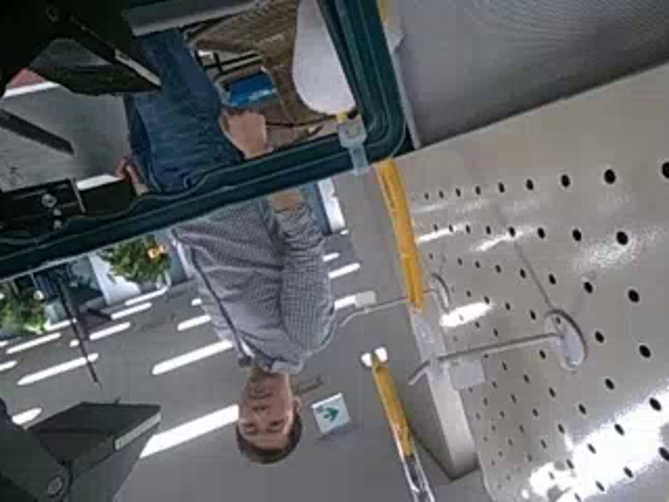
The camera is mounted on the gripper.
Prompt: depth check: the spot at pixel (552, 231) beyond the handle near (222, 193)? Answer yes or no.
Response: Yes.

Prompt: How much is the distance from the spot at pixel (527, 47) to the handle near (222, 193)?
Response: Roughly 218 mm.

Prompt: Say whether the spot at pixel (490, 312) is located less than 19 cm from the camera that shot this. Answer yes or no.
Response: No.

